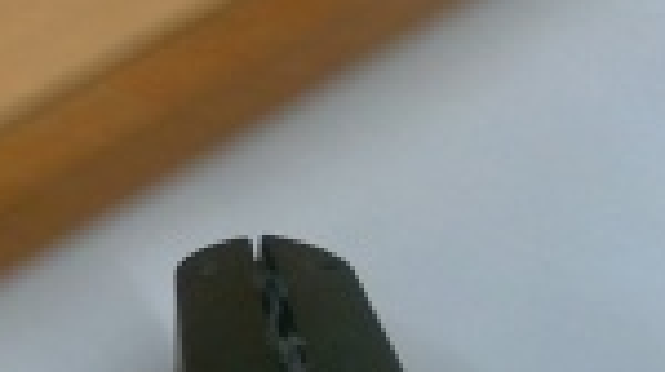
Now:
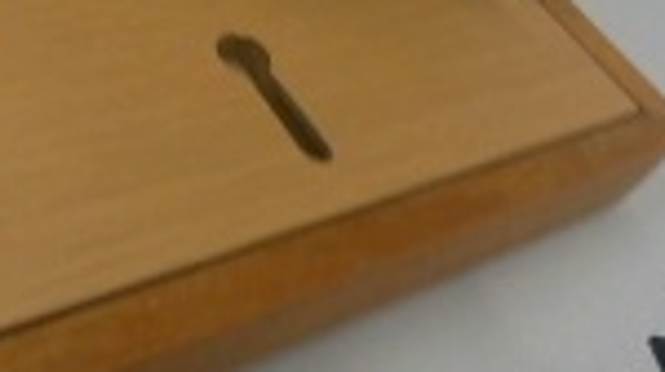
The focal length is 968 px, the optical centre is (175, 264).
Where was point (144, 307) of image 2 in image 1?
[37, 132]
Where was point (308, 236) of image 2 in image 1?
[219, 17]
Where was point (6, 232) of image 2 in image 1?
out of view
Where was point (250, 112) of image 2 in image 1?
out of view
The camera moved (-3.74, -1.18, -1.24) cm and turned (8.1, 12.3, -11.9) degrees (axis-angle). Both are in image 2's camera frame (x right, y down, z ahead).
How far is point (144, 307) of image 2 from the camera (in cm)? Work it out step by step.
Same point in image 1: (37, 132)
Lens distortion: small
Corrected for the turn = (37, 132) rotated by (-8.1, -12.3, 11.9) degrees = (-163, 217)
Shift in x = -163 - 144 = -307 px
Pixels from centre = -163 - 175 = -338 px
Depth = (focal length × move right - pixels from centre × move ahead) / shift = (968 × (-3.74) - (-338) × (-1.24)) / (-307) = (-3620.32 - 419.12) / (-307) = -4039.44 / (-307) = 13.2 cm
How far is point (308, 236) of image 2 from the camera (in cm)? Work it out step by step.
Same point in image 1: (219, 17)
Lens distortion: small
Corrected for the turn = (219, 17) rotated by (-8.1, -12.3, 11.9) degrees = (48, 149)
Shift in x = 48 - 308 = -260 px
Pixels from centre = 48 - 175 = -127 px
Depth = (focal length × move right - pixels from centre × move ahead) / shift = (968 × (-3.74) - (-127) × (-1.24)) / (-260) = (-3620.32 - 157.48) / (-260) = -3777.8 / (-260) = 14.5 cm
